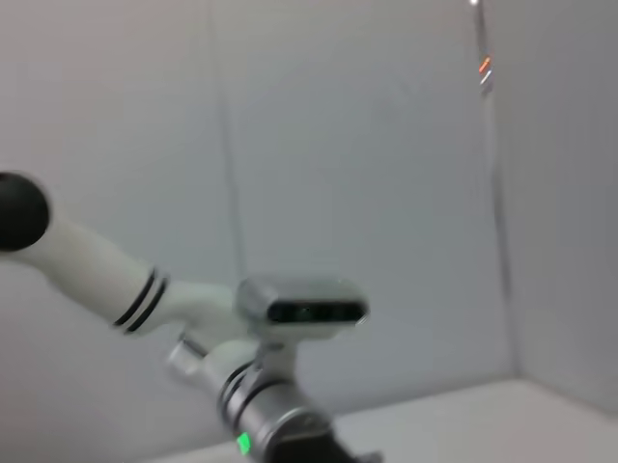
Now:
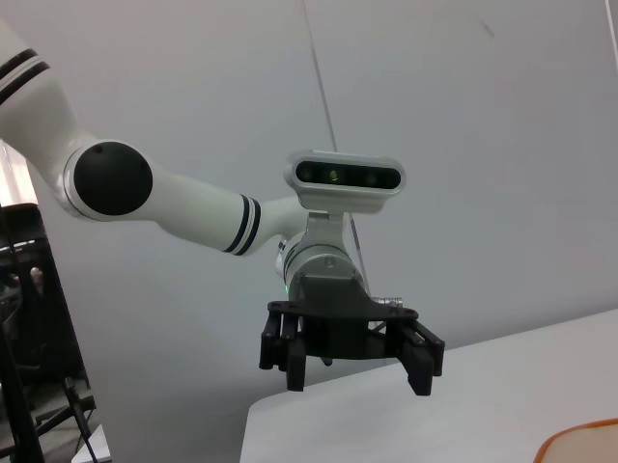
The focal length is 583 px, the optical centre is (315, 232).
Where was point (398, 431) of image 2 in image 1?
out of view
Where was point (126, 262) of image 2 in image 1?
[9, 301]
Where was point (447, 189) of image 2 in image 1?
[345, 249]
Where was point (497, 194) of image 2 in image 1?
[390, 258]
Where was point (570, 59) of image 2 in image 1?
[458, 142]
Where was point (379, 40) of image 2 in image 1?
[290, 106]
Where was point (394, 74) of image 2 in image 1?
[302, 138]
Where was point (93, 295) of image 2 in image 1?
out of view
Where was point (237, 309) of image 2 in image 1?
[125, 356]
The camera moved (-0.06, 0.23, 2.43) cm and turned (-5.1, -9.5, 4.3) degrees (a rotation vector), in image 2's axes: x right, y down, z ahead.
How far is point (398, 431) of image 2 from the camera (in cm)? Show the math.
Same point in image 1: out of view, so can't triangulate
Depth ≈ 67.8 cm
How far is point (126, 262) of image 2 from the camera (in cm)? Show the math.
Same point in image 1: (9, 301)
Lens distortion: small
Corrected for the turn = (9, 301) rotated by (5.1, 9.5, -4.3) degrees = (129, 263)
Disparity in x = 129 - 126 = 3 px, too small to triangulate
Depth ≈ 86.0 cm
